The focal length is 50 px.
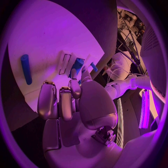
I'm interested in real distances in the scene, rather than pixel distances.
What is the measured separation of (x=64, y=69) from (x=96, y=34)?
135 millimetres

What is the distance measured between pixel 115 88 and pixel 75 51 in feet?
1.188

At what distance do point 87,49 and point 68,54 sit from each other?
0.079 m

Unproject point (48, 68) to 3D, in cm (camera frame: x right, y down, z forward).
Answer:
(-8.4, -3.0, 9.4)

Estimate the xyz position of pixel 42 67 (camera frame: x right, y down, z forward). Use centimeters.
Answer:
(-9.0, -2.9, 8.1)

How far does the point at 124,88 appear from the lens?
11.98 inches

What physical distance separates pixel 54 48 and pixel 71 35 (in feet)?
0.135

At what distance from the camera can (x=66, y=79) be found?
19.6cm

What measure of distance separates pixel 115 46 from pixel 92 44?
1.274ft

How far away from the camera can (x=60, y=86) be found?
0.628ft

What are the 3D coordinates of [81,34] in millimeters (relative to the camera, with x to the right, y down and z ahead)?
(-3, -96, 90)

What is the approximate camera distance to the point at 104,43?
0.194 meters

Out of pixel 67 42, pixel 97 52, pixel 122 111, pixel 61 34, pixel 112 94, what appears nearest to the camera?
pixel 61 34

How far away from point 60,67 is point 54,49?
4.2 centimetres

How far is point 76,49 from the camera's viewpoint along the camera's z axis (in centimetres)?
11.7

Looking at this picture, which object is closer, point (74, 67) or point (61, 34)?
point (61, 34)

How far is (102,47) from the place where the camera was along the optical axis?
20.2 cm

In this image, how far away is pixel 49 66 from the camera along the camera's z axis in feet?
0.308

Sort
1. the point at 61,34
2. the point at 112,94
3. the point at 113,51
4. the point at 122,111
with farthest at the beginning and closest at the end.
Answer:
1. the point at 122,111
2. the point at 113,51
3. the point at 112,94
4. the point at 61,34

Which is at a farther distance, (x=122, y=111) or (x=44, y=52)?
(x=122, y=111)

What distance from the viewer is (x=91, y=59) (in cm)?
21.3

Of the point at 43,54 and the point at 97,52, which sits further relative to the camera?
the point at 97,52

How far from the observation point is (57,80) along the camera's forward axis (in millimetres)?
154
